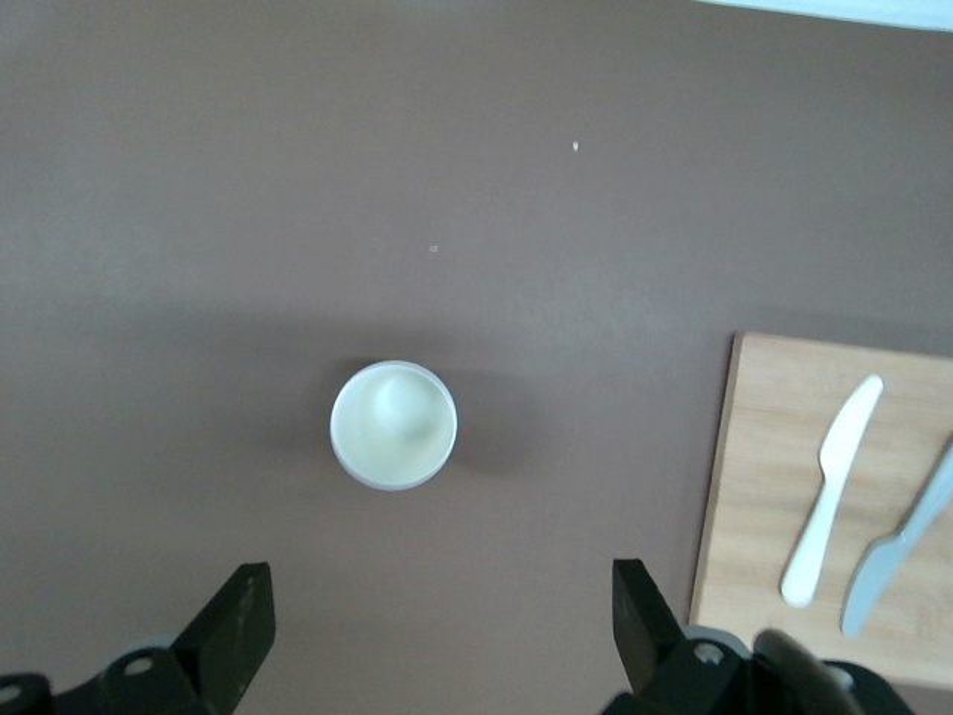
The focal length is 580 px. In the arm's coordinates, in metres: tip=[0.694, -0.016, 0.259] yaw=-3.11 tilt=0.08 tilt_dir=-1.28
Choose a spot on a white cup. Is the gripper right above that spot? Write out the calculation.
White cup: at (395, 410)
Spot straight below the gripper: (470, 428)
Offset right in the image ≈ -0.047 m
Offset up in the image ≈ 0.019 m
Image right, in the arm's axes = (cos(yaw), sin(yaw)) = (cos(-3.11), sin(-3.11)) = (-1.000, -0.032)
Image up, in the arm's axes = (-sin(yaw), cos(yaw)) = (0.032, -1.000)
Move = offset right * image right + offset up * image up = -0.047 * (-1.000, -0.032) + 0.019 * (0.032, -1.000) = (0.048, -0.017) m
New position = tip + move = (0.694, -0.016) + (0.048, -0.017) = (0.742, -0.033) m
Length of the move = sqrt(0.048^2 + (-0.017)^2) = 0.051 m
Lined up (within 0.02 m)? 0.051 >= 0.02, so no
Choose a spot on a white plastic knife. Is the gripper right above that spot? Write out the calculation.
White plastic knife: at (839, 447)
Spot straight below the gripper: (470, 428)
Offset right in the image ≈ 0.263 m
Offset up in the image ≈ -0.014 m
Image right, in the arm's axes = (cos(yaw), sin(yaw)) = (cos(-3.11), sin(-3.11)) = (-1.000, -0.032)
Image up, in the arm's axes = (-sin(yaw), cos(yaw)) = (0.032, -1.000)
Move = offset right * image right + offset up * image up = 0.263 * (-1.000, -0.032) + (-0.014) * (0.032, -1.000) = (-0.263, 0.006) m
New position = tip + move = (0.694, -0.016) + (-0.263, 0.006) = (0.431, -0.010) m
Length of the move = sqrt((-0.263)^2 + 0.006^2) = 0.263 m
Lined up (within 0.02 m)? 0.263 >= 0.02, so no
